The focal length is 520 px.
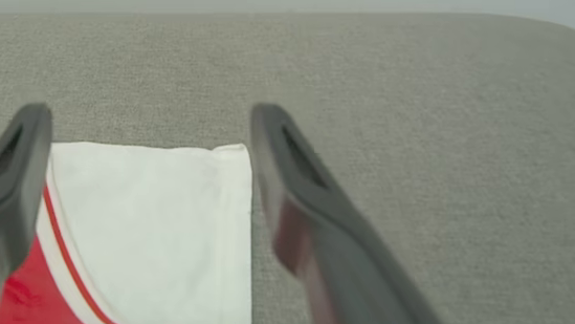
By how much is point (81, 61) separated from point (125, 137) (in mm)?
103

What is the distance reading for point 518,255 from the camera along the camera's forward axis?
0.304 metres

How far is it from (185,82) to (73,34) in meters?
0.130

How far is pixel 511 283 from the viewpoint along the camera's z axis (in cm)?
29.1

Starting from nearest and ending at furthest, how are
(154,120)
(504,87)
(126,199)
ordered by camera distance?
(126,199)
(154,120)
(504,87)

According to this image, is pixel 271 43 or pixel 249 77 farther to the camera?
pixel 271 43

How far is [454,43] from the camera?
457 mm

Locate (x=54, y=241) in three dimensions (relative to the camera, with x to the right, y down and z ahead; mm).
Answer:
(-118, 43, 251)

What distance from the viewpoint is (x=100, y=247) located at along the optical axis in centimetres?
25.6

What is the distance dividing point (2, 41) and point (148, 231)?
0.810ft

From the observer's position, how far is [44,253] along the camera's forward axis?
9.62 inches

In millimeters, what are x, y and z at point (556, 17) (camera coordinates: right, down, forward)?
(324, -181, 709)

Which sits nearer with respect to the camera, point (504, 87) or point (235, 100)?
point (235, 100)

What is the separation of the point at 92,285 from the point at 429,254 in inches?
6.70

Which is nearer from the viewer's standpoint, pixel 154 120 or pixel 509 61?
pixel 154 120

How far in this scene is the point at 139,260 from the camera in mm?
256

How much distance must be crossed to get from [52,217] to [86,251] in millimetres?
26

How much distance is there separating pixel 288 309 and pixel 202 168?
0.091 metres

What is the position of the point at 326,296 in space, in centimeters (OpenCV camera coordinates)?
(0.5, 1.8, 7.8)

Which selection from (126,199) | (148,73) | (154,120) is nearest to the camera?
(126,199)

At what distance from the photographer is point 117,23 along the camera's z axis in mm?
433

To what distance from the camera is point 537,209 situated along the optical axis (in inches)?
13.02

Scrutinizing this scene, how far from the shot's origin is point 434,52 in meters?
0.441
